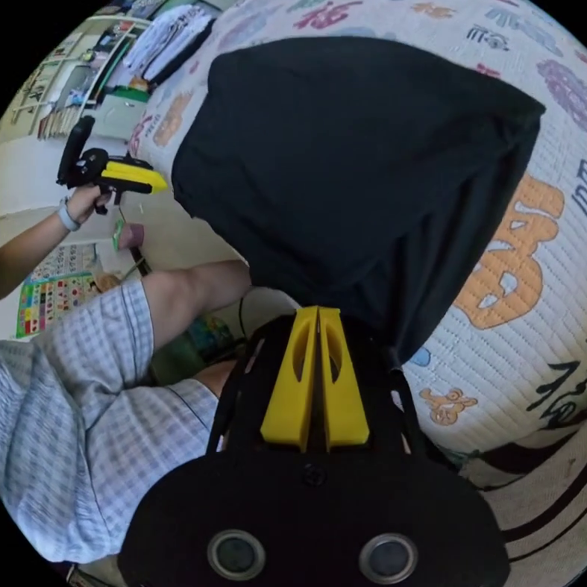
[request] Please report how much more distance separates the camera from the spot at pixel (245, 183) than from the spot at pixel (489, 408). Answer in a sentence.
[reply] The gap is 4.7 inches.
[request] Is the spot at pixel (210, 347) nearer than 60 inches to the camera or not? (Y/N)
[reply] Y
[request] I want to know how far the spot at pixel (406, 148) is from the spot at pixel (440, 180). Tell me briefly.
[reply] Just about 1.6 inches.
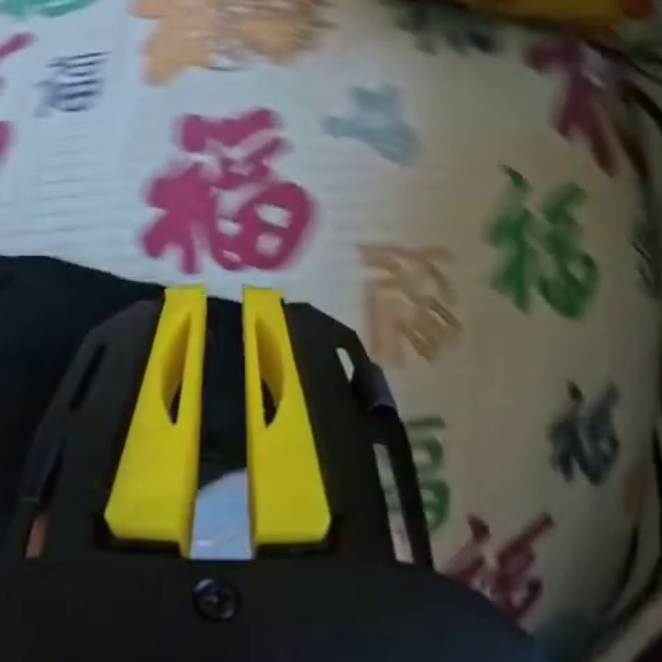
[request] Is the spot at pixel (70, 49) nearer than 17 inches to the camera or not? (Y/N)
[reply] Y
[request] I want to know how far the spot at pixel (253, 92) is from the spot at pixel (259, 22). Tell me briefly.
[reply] Just about 2.7 inches.
